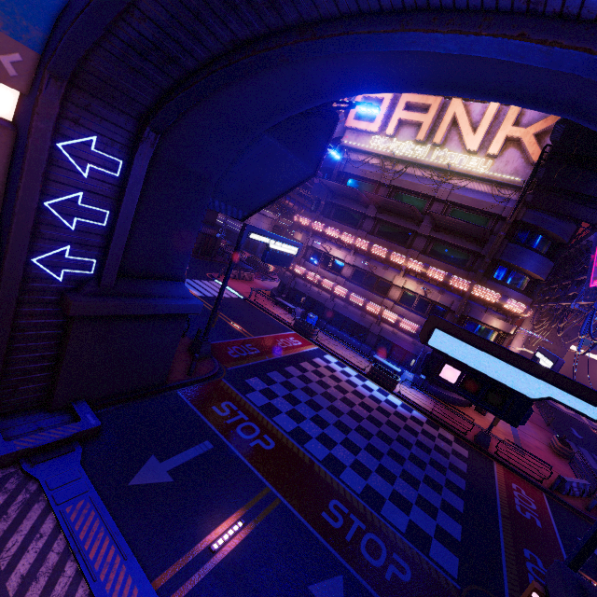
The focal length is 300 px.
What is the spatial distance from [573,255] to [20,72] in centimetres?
3530

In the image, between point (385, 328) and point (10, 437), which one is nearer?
point (10, 437)

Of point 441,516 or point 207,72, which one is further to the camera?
point 441,516

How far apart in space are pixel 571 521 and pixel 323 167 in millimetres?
31552

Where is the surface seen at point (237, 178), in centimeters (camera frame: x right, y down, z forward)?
(-265, -520, 1294)

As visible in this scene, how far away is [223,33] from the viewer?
18.9 ft

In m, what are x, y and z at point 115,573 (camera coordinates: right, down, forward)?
(-3.90, 5.84, 6.35)

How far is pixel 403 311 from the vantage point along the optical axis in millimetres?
25562

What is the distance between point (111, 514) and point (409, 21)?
38.3 feet

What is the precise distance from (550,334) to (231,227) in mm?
53638

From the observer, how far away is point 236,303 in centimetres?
2702

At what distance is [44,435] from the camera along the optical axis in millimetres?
8141

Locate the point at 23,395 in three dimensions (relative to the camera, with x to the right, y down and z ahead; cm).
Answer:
(-794, 279, 862)

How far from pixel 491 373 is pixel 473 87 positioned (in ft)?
21.8

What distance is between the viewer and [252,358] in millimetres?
18219

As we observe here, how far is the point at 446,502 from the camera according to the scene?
12922 mm

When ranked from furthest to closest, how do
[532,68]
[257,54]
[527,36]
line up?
[257,54] → [532,68] → [527,36]

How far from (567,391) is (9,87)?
45.2ft

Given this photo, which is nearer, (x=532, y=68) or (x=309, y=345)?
(x=532, y=68)

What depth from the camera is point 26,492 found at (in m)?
7.14

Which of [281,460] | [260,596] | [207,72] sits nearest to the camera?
[207,72]

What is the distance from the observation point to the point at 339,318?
29.4 m

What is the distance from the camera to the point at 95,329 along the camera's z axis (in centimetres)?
906
